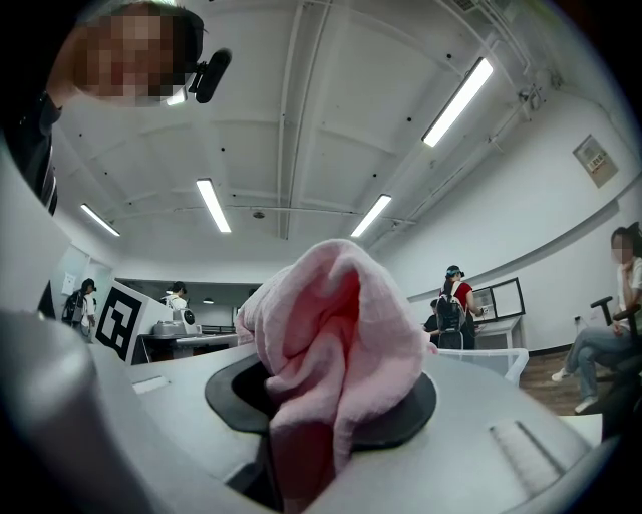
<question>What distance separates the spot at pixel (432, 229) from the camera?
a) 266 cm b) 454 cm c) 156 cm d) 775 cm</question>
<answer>a)</answer>
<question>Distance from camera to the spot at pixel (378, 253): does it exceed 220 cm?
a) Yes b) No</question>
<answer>a)</answer>
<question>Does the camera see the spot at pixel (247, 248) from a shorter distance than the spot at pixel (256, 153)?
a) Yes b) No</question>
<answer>b)</answer>
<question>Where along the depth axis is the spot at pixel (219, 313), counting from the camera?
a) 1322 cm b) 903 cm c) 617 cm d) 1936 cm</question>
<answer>c)</answer>
